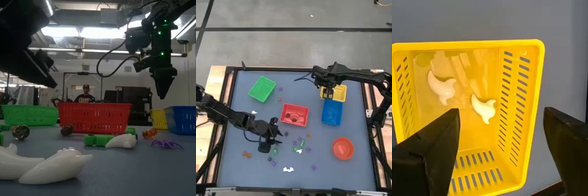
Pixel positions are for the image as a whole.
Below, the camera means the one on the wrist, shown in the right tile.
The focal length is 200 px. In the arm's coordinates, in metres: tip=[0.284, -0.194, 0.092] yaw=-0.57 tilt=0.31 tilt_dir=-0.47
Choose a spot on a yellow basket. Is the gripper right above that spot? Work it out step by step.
Yellow basket: pixel (465, 111)
Where the gripper would land: (463, 73)
Gap right in the picture ≈ 0.001 m
Gap up in the picture ≈ -0.042 m
Picture right, in the arm's axes = (cos(yaw), sin(yaw)) = (cos(-0.57), sin(-0.57)) = (0.842, -0.540)
Picture up, in the arm's axes = (-sin(yaw), cos(yaw)) = (0.540, 0.842)
Move = gap right × picture right + gap up × picture up = 0.001 × (0.842, -0.540) + (-0.042) × (0.540, 0.842) = (-0.022, -0.036) m
Goal = tip + move = (0.284, -0.194) + (-0.022, -0.036) = (0.262, -0.230) m
Distance to move = √((-0.022)² + (-0.036)²) = 0.042 m
Lined up (within 0.02 m)? 0.042 ≥ 0.02, so no
